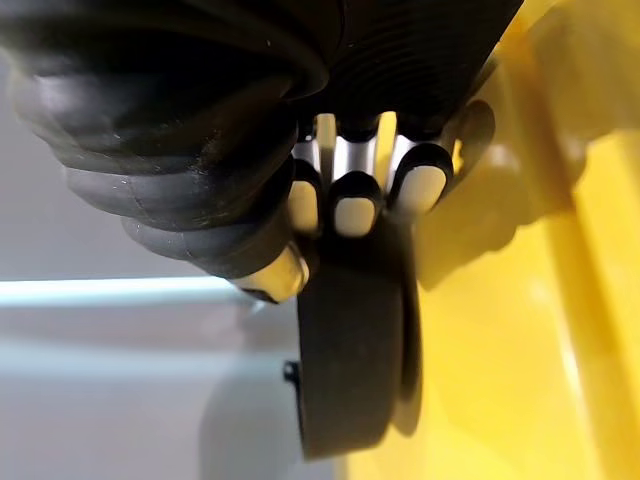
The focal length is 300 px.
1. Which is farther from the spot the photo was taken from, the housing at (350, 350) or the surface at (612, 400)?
The housing at (350, 350)
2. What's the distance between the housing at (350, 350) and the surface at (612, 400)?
~8.7 centimeters
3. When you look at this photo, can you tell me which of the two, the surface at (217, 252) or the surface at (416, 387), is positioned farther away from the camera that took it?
The surface at (416, 387)
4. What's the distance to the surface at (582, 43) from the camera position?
~9.6 centimeters
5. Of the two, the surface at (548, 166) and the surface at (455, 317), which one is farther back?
The surface at (455, 317)
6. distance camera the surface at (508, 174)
~11.7 centimeters
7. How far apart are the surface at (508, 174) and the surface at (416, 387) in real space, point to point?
~11.1 centimeters
